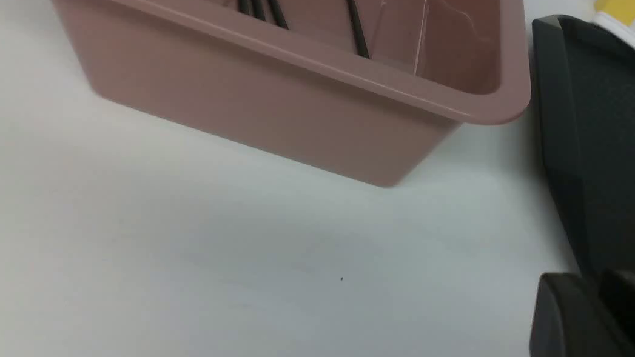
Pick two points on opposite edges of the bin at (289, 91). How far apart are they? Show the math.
True size ~ 22.2 cm
Opposite edges: (82, 69), (528, 69)
Apparent size = 528 - 82 = 446 px
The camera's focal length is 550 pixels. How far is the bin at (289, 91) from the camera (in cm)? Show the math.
Depth = focal length * true size / apparent size = 550 * 22.2 / 446 = 27.4 cm
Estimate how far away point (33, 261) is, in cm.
23.0
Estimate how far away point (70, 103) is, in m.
0.286
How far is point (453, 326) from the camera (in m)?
0.268
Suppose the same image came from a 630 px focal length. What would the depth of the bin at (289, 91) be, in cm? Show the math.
Depth = focal length * true size / apparent size = 630 * 22.2 / 446 = 31.4 cm
